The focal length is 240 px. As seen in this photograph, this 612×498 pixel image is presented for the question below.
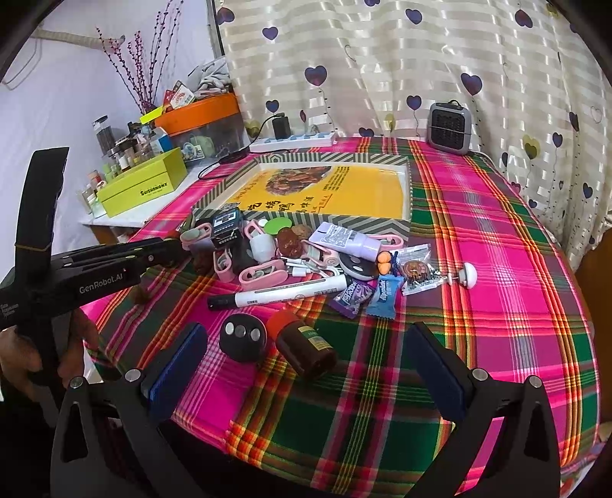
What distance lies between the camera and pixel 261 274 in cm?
23.8

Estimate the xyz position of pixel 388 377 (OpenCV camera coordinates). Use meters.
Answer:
(0.061, 0.089, 0.149)

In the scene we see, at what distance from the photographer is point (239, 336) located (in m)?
0.18

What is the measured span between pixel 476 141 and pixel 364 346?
0.69 metres

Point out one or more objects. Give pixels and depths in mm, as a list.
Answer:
- lavender tube [344,239]: 226 mm
- red-capped brown bottle [301,344]: 151 mm
- small grey heater [450,128]: 444 mm
- white marker [283,295]: 214 mm
- power strip [292,141]: 609 mm

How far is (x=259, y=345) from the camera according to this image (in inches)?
6.78

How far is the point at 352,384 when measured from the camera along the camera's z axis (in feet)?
0.50

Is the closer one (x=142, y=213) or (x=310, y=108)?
(x=142, y=213)

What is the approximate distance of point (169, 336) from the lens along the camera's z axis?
8.06 inches

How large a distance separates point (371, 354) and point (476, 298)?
12.1cm

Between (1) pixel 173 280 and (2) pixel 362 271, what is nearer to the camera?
(2) pixel 362 271

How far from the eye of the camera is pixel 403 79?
450mm

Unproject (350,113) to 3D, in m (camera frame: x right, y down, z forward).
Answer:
(0.134, -0.417, 0.589)

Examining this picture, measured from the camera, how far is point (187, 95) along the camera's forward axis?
1.691 feet

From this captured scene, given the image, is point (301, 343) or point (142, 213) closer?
point (301, 343)

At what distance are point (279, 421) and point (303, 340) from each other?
0.212 ft

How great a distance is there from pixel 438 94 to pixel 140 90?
3.435ft

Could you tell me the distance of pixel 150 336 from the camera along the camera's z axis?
20.6 cm
